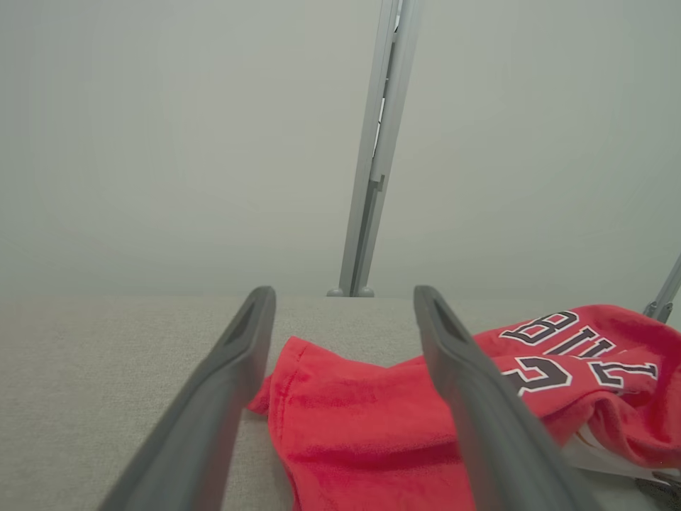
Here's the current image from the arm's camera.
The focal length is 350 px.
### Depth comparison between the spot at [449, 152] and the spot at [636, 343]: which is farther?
Farther: the spot at [449, 152]

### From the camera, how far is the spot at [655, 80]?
74.6 cm.

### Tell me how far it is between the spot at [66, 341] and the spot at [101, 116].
Around 42.6 cm.

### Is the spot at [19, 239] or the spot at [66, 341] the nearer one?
Should be the spot at [66, 341].

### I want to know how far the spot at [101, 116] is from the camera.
Looks like 57.9 cm.

